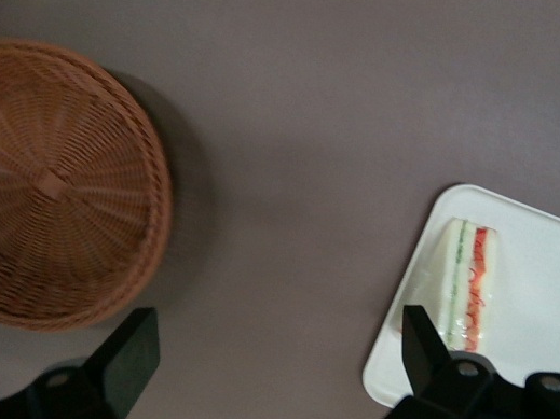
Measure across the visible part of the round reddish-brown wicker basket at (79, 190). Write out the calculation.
True span ≈ 27.1 cm
Opposite edges: (78, 55), (78, 325)
Apparent span = 325 - 55 = 270 px
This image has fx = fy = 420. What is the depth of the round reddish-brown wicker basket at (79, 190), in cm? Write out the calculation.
Depth = focal length · true span / apparent span = 420 · 27.1 / 270 = 42.2 cm
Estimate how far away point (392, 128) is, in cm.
43.1
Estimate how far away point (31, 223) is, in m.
0.459
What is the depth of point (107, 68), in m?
0.443
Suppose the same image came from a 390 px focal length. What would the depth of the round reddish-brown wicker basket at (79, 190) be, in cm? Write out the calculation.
Depth = focal length · true span / apparent span = 390 · 27.1 / 270 = 39.1 cm
